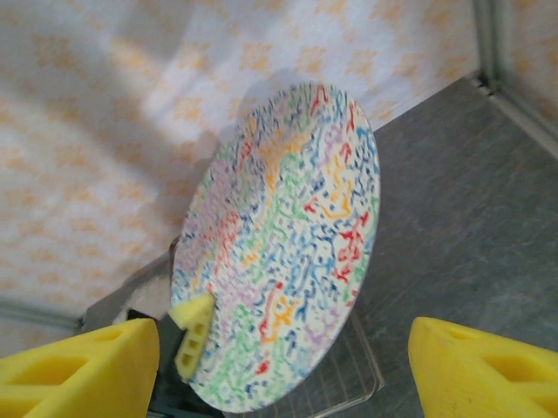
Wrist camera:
(1) How far do I shift left or right to line up with the plate at <288, 261>? (in mm)
Solution: 3 millimetres to the right
(2) What advance is still needed to bring the fingertips level with the plate at <288, 261>? (in mm)
Solution: 121 millimetres
